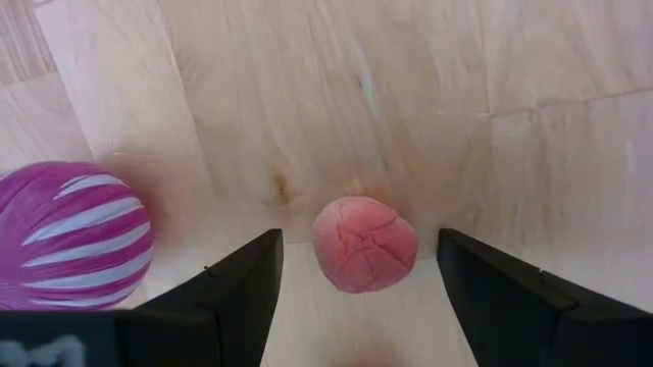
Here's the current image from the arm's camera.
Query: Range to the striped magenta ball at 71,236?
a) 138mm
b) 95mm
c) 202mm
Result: b
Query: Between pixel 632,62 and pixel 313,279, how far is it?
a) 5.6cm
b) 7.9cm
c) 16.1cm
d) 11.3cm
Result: d
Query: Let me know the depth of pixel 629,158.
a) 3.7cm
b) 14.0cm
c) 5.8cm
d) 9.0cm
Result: d
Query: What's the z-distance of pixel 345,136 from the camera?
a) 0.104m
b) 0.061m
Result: a
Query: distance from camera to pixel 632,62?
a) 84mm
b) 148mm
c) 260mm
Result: a
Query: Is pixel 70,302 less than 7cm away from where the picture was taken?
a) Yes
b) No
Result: b
